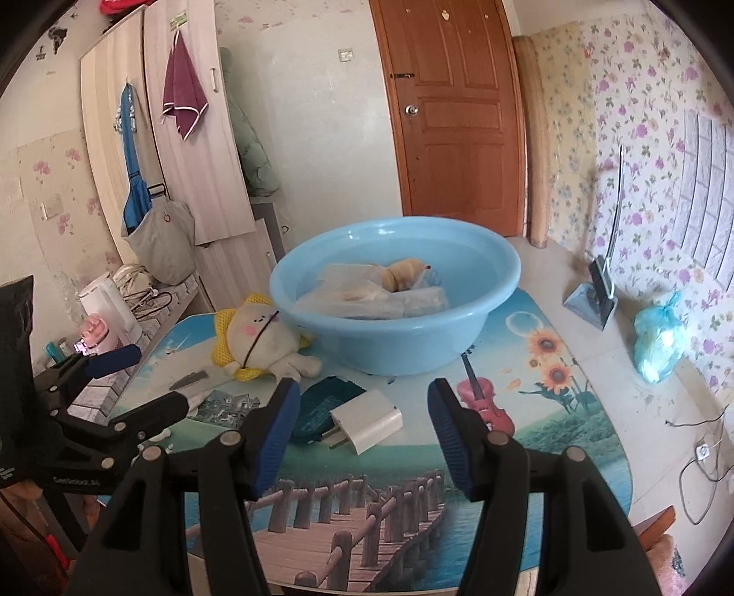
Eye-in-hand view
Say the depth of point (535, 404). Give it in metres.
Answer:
approx. 0.206 metres
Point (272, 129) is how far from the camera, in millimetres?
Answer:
approx. 1293 millimetres
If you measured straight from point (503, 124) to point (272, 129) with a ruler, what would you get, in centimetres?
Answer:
approx. 140.1 centimetres
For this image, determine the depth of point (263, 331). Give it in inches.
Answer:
approx. 10.6 inches
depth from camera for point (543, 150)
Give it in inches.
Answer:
approx. 49.8 inches
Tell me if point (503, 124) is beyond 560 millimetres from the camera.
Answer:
yes
